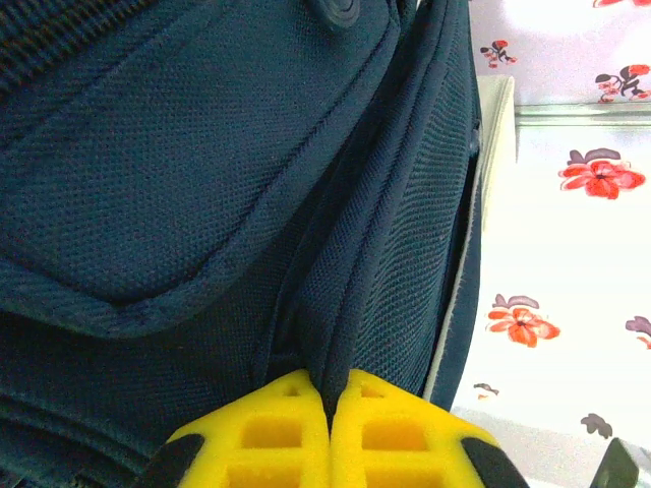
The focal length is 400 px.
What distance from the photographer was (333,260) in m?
0.08

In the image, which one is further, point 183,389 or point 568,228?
point 568,228

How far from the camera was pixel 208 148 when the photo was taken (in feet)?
0.23

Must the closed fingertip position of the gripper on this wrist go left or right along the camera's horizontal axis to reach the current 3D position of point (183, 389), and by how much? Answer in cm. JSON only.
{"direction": "left", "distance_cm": 2.9}

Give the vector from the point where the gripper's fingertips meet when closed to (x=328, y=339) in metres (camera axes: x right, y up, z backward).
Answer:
(-0.001, 0.012, 0.022)

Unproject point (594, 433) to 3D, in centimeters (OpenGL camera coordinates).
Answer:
(41.8, -29.5, -61.4)

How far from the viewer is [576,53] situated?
53.2 centimetres

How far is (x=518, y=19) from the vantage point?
1.607ft

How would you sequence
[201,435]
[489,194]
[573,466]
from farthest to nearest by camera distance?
1. [573,466]
2. [489,194]
3. [201,435]

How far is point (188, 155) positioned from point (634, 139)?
79.5 cm

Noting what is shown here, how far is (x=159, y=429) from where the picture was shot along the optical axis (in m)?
0.07

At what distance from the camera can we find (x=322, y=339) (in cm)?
7.5

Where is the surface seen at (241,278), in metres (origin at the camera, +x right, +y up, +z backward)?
(-0.017, -0.007, -0.080)

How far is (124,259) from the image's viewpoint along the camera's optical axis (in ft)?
0.20

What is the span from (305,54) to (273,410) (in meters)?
0.07

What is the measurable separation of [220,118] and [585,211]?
2.446ft

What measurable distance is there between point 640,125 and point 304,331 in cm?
78.8

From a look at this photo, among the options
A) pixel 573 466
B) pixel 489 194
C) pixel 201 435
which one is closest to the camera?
pixel 201 435

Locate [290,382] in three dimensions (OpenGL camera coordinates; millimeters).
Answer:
(-7, -28, -81)

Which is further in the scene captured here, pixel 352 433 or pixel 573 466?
pixel 573 466

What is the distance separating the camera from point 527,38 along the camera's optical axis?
52.0 centimetres

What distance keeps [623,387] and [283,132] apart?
0.74 metres

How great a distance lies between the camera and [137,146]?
0.06 metres

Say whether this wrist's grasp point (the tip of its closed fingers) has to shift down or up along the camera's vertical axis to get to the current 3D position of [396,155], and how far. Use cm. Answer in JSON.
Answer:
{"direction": "up", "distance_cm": 4.9}

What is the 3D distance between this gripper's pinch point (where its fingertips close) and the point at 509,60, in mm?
625

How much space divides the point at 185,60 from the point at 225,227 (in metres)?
0.03

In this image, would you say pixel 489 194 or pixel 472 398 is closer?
pixel 489 194
